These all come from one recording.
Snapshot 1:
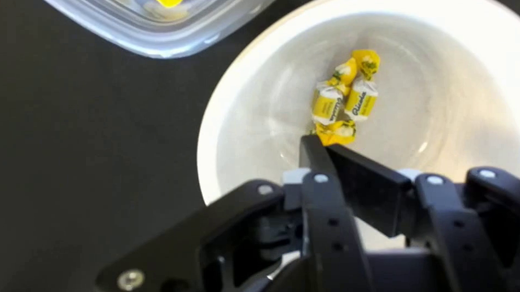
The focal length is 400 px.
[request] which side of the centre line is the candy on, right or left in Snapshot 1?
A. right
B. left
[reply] A
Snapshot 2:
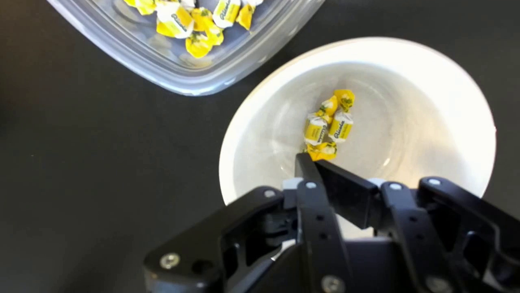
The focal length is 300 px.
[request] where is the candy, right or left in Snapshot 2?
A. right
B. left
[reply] A
